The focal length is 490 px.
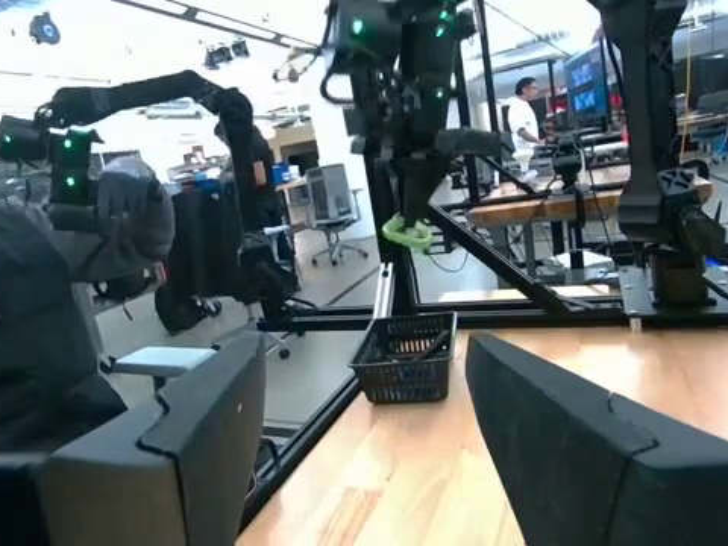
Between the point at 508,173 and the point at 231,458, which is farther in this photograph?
the point at 508,173

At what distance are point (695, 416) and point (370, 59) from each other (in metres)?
0.42

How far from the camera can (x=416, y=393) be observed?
52.9cm

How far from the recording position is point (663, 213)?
0.59m

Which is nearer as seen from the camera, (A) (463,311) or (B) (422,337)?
(B) (422,337)

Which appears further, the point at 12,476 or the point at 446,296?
the point at 446,296

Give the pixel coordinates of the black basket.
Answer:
(405, 357)

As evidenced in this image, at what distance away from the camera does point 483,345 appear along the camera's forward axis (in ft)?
0.33

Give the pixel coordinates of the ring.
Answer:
(410, 232)

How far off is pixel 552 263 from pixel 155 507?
3.46 meters

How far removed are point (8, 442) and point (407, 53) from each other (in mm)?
703

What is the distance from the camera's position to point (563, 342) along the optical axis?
62.8 cm

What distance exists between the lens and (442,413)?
20.00 inches

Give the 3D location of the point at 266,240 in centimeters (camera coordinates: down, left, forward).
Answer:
(-5.3, 15.8, 78.5)

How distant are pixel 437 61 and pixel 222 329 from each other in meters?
3.20

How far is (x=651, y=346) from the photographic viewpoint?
0.58m

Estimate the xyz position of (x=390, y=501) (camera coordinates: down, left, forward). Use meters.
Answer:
(0.180, -0.020, 0.393)

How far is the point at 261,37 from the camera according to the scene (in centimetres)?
458.5

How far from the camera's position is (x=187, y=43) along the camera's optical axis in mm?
4495
